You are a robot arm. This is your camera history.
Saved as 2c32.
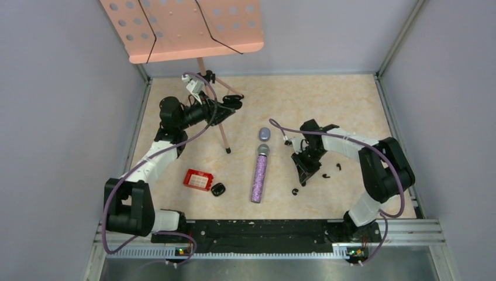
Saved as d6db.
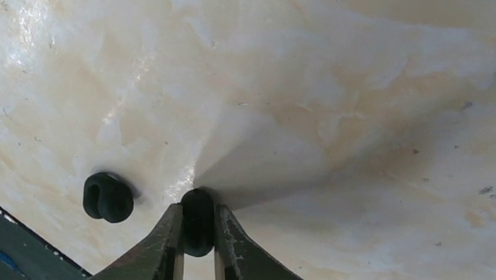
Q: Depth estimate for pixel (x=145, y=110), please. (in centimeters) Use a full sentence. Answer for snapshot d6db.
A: Pixel (x=145, y=110) has a depth from the camera of 13.2 cm.
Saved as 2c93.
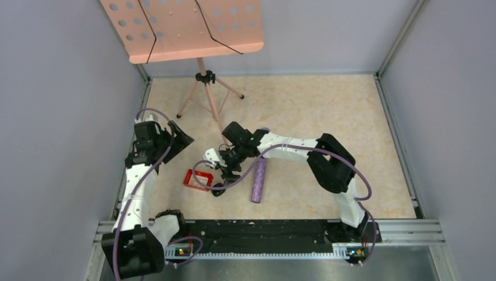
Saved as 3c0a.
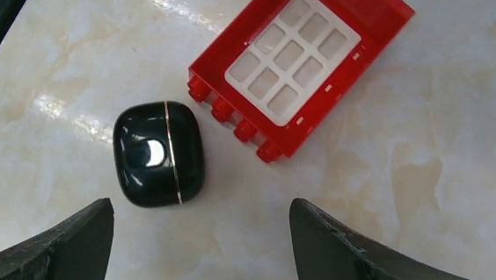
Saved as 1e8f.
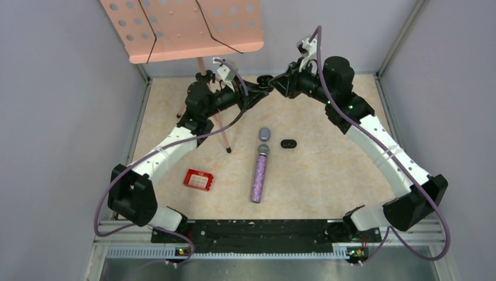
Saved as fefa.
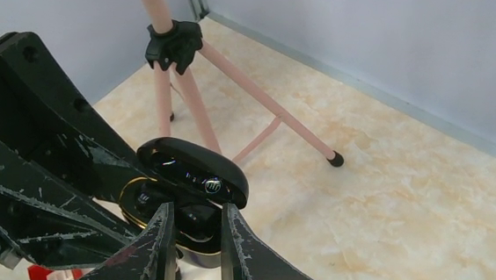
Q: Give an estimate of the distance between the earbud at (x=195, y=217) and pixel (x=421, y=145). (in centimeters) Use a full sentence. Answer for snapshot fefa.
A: As the crow flies, the earbud at (x=195, y=217) to pixel (x=421, y=145) is 51.5 cm.
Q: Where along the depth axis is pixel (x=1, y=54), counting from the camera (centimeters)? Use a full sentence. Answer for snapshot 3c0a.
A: The camera sees pixel (x=1, y=54) at a depth of 20.0 cm.
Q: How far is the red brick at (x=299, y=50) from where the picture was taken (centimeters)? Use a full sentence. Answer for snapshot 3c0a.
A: The red brick at (x=299, y=50) is at a depth of 21.9 cm.
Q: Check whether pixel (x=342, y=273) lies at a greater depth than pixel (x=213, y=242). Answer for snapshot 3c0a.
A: Nope.
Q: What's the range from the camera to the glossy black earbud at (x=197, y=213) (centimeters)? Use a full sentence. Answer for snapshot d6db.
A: The distance from the camera to the glossy black earbud at (x=197, y=213) comes out to 14.4 cm.
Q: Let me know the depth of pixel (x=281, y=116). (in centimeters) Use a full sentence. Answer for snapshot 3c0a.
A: From where the picture was taken, pixel (x=281, y=116) is about 21.2 cm away.
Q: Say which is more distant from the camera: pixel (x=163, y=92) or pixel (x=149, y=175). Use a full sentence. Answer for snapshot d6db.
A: Between pixel (x=163, y=92) and pixel (x=149, y=175), the more distant from the lens is pixel (x=149, y=175).
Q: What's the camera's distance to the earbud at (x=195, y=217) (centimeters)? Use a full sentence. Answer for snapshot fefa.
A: The earbud at (x=195, y=217) sits 14.8 cm from the camera.
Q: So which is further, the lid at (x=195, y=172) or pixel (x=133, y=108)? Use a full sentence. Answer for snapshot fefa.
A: Between the lid at (x=195, y=172) and pixel (x=133, y=108), the object deeper in the scene is pixel (x=133, y=108).
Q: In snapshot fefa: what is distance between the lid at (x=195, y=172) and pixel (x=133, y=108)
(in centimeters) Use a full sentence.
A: The distance of the lid at (x=195, y=172) from pixel (x=133, y=108) is about 61.1 cm.
